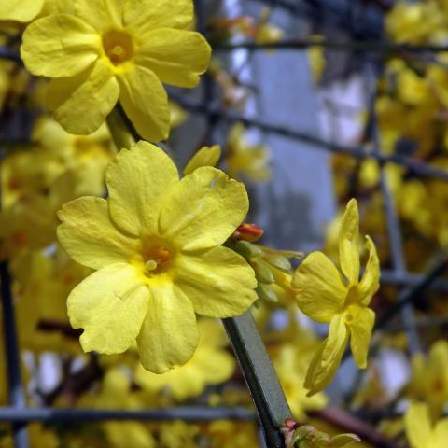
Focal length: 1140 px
Judging by eye, the yellow flower at (155, 258) is 0.142 m from the camera.
The distance separating the yellow petal at (139, 187) and the yellow flower at (155, 258) is roughly 0.010 m.
The point at (148, 273) is at a depth of 0.141 m.
The yellow petal at (139, 187) has a depth from the camera of 0.137 m.
The segment joining the point at (96, 96) and the point at (242, 321) has a length of 0.036 m.
Seen from the camera, the point at (227, 292) lies at a depth of 0.134 m.
